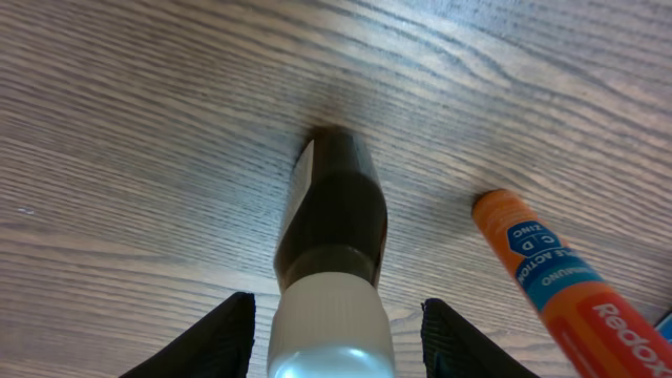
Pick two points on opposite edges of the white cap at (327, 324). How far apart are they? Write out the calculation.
Physical span ≈ 2.7 cm
Edge pixels: (272, 324), (389, 324)
Apparent span = 389 - 272 = 117 px
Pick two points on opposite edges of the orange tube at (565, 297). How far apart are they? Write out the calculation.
Physical span ≈ 2.7 cm
Edge pixels: (543, 321), (593, 270)
Apparent span = √((593 - 543)² + (321 - 270)²) = 71 px
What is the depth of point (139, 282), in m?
0.20
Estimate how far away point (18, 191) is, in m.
0.17
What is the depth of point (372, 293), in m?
0.08
